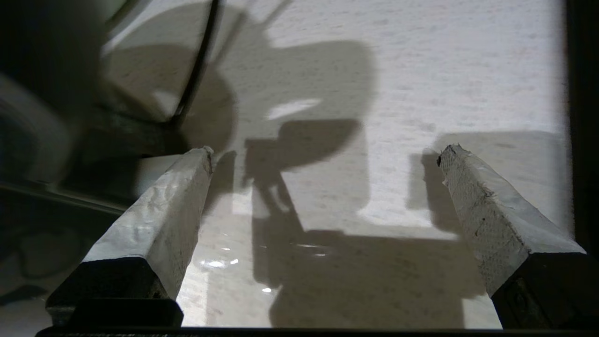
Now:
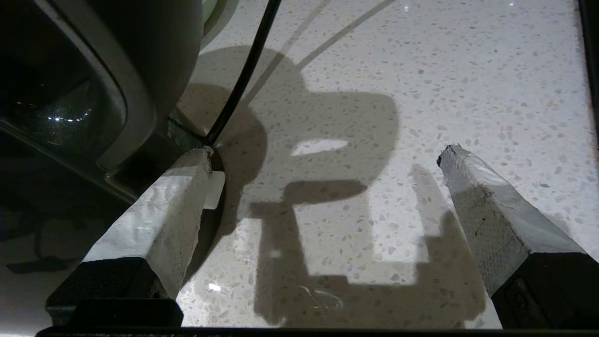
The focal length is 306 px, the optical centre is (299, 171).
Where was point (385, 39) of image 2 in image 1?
out of view
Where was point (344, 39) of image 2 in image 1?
out of view
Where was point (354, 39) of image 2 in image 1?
out of view
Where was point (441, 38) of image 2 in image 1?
out of view
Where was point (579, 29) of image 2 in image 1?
out of view
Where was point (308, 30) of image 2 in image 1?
out of view
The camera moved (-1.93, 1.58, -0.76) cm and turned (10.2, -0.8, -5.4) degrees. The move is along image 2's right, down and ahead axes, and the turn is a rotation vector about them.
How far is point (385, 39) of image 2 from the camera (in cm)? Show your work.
Same point in image 1: out of view, so can't triangulate
Depth by eye ≈ 22.8 cm
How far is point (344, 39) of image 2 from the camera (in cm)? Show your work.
Same point in image 1: out of view, so can't triangulate
Depth by eye ≈ 23.8 cm
